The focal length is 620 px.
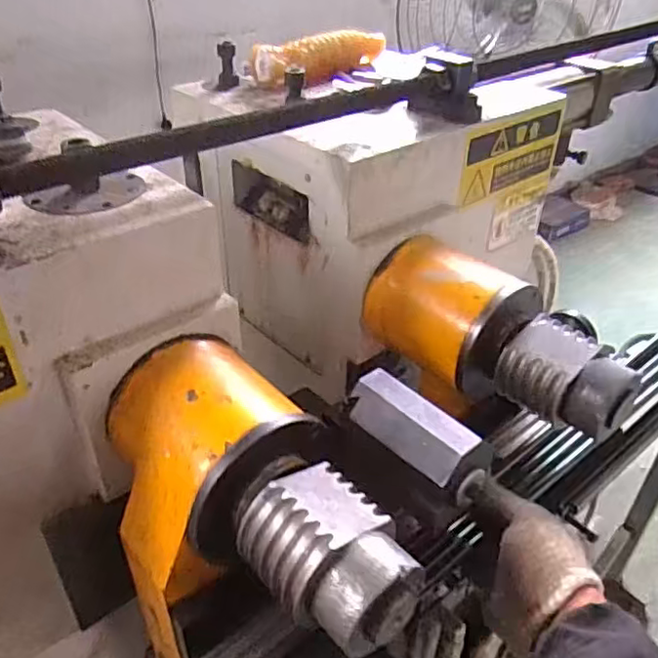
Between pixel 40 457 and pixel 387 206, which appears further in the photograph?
pixel 387 206

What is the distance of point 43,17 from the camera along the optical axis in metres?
1.56

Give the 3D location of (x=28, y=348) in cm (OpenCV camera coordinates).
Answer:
(-21.8, 1.4, 44.9)

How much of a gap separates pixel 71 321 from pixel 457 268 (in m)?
0.36

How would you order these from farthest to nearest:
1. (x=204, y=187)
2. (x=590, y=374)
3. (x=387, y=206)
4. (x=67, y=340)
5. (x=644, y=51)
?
(x=644, y=51), (x=204, y=187), (x=387, y=206), (x=590, y=374), (x=67, y=340)

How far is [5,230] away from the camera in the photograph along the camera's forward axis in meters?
0.46

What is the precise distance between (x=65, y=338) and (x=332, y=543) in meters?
0.25

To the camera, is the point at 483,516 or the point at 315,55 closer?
the point at 483,516

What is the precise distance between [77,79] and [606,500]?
6.174 ft

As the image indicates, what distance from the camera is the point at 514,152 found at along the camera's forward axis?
761 millimetres

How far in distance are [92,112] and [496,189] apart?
4.329ft

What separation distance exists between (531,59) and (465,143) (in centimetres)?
36.5

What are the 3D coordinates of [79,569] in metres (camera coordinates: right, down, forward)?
(-0.230, 0.222, 0.569)

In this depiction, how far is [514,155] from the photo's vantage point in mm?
766

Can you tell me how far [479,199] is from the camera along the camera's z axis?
0.76 metres

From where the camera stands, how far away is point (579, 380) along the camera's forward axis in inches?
21.01

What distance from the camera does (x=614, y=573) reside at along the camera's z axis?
1529mm

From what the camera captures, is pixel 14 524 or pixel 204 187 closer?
pixel 14 524

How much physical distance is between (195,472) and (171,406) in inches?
2.25

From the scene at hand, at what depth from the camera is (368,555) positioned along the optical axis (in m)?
0.38

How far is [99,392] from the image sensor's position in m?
0.48

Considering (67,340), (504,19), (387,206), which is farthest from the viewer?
(504,19)

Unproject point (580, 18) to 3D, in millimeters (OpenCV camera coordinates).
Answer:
(827, -1023, 2034)
